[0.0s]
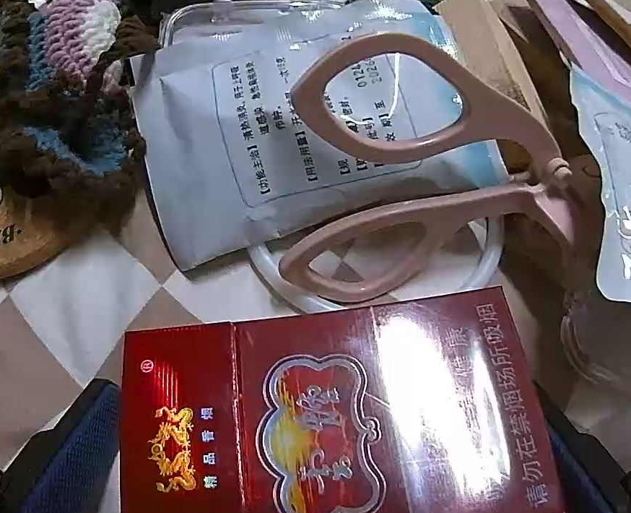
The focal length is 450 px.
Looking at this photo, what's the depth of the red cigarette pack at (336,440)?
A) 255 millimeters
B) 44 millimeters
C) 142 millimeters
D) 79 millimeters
D) 79 millimeters
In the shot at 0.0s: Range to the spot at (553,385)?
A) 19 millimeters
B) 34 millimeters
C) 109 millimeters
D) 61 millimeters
C) 109 millimeters
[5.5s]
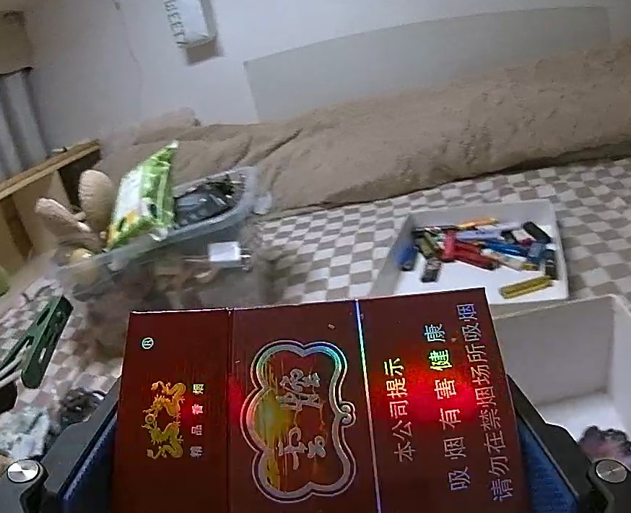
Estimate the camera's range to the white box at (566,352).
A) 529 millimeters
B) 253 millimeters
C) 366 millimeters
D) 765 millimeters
C) 366 millimeters
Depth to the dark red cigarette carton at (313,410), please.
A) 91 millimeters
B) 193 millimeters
A) 91 millimeters
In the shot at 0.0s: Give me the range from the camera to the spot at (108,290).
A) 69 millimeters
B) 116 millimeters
B) 116 millimeters
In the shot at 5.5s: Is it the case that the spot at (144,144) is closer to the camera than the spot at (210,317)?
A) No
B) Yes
A) No
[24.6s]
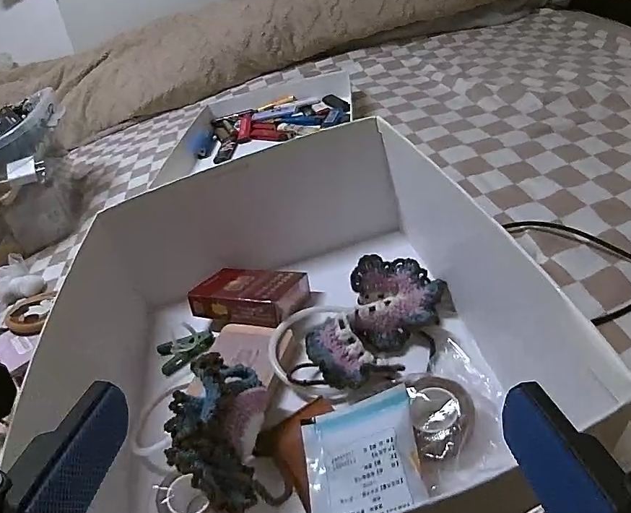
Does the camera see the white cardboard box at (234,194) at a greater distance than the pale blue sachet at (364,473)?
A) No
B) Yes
B) Yes
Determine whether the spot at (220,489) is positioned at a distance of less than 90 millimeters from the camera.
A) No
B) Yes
A) No
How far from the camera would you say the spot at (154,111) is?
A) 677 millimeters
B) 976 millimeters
B) 976 millimeters
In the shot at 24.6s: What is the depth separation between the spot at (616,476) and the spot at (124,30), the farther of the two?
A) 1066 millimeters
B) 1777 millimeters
A) 1066 millimeters
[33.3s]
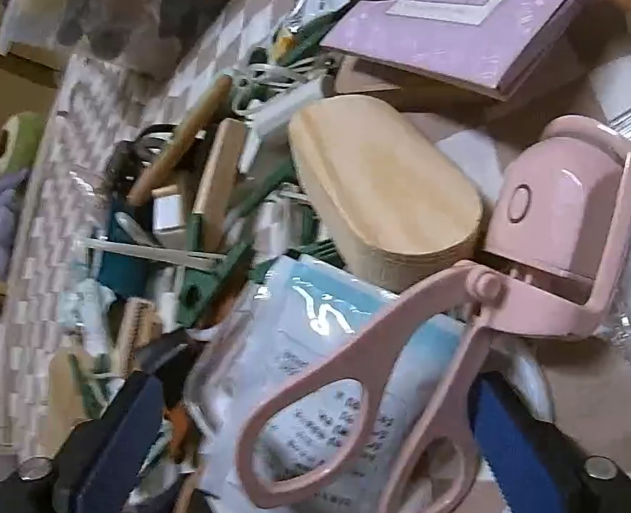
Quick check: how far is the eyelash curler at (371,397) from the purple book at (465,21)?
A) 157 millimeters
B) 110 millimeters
B) 110 millimeters
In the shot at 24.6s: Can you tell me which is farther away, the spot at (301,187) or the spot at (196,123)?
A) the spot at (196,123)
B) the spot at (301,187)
A) the spot at (196,123)
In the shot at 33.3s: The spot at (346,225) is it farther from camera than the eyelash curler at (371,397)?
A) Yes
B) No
A) Yes
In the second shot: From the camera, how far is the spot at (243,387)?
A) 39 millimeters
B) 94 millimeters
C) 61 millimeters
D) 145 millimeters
B) 94 millimeters
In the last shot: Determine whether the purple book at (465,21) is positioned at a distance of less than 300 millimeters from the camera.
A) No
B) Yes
B) Yes
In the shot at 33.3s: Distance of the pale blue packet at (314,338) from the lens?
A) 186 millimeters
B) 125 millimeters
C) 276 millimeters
B) 125 millimeters
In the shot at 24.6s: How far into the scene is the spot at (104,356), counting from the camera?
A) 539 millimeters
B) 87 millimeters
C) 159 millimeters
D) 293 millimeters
D) 293 millimeters
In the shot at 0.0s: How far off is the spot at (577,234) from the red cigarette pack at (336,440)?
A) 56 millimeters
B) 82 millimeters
B) 82 millimeters
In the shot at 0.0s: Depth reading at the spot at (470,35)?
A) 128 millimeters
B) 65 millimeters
A) 128 millimeters
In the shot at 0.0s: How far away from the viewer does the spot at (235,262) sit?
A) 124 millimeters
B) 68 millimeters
A) 124 millimeters
